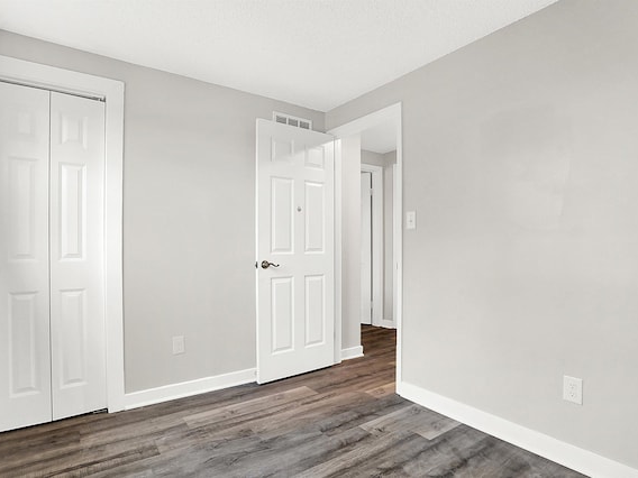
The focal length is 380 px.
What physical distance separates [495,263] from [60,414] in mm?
2861

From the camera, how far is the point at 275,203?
308 cm

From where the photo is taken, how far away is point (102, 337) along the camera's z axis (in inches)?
98.2

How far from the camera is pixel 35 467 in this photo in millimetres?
1856

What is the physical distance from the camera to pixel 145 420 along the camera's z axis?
2391 millimetres

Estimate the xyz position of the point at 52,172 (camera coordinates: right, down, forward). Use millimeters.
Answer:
(-1677, -420, 2336)

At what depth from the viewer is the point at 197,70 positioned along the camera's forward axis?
2.72 metres

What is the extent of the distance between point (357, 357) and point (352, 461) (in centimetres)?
183

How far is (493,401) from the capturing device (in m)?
2.25

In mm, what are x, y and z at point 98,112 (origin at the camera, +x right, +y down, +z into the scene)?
(-1476, -844, 2489)

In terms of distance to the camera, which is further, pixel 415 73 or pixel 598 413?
pixel 415 73

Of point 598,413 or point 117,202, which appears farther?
point 117,202

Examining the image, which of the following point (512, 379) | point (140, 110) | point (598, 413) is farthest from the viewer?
point (140, 110)

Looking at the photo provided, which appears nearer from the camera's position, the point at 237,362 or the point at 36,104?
the point at 36,104

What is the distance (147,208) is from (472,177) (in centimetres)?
220

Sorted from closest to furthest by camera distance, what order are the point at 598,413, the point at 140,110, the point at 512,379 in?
the point at 598,413, the point at 512,379, the point at 140,110

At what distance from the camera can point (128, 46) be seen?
239 centimetres

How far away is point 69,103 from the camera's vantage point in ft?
7.86

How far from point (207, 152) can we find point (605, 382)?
9.27ft

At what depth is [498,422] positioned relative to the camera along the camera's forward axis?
87.1 inches

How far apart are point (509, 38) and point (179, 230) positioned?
247 centimetres

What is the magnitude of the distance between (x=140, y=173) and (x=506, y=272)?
246 centimetres

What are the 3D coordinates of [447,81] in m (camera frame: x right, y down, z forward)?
(0.86, -1.05, 2.53)
